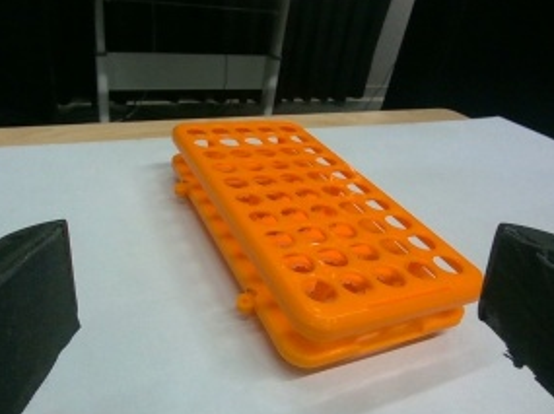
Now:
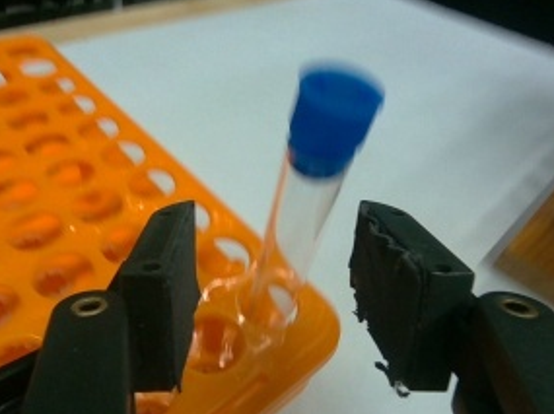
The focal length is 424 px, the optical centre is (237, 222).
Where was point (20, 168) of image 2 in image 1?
[307, 183]
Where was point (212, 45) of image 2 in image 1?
[382, 146]
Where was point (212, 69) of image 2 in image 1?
[383, 160]
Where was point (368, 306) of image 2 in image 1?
on the gripper
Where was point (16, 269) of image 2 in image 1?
[319, 223]
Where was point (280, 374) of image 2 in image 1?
[454, 290]
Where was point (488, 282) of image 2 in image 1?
out of view
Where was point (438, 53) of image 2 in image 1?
out of view
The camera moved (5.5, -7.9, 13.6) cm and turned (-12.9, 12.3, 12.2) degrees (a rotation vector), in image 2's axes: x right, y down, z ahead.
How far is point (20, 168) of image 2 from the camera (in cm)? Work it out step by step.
Same point in image 1: (307, 183)
Lens distortion: small
With the camera's turn undone = (307, 183) rotated by (12.9, -12.3, -12.2) degrees = (196, 79)
Shift in x = 196 - 20 = 176 px
Pixels from centre = 196 - 237 = -41 px
Depth = (focal length * move right - pixels from centre * move ahead) / shift = (424 * 5.5 - (-41) * 13.6) / 176 = (2332 - (-557.6)) / 176 = 2889.6 / 176 = 16.4 cm
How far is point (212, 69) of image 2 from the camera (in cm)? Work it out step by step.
Same point in image 1: (383, 160)
Lens distortion: small
With the camera's turn undone = (383, 160) rotated by (12.9, -12.3, -12.2) degrees = (267, 42)
Shift in x = 267 - 212 = 55 px
Pixels from centre = 267 - 237 = 30 px
Depth = (focal length * move right - pixels from centre * move ahead) / shift = (424 * 5.5 - 30 * 13.6) / 55 = (2332 - 408) / 55 = 1924 / 55 = 35.0 cm
